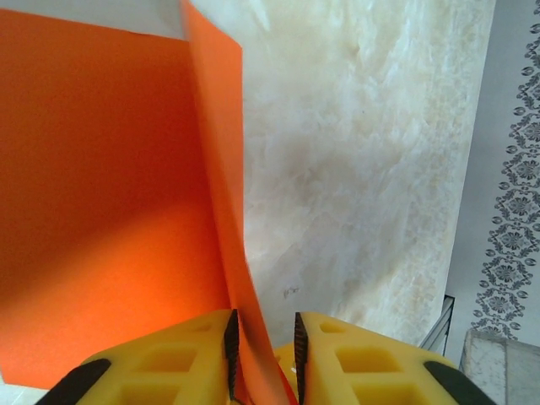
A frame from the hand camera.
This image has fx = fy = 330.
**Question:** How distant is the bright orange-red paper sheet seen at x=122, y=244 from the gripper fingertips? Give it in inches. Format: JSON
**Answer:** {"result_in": 2}

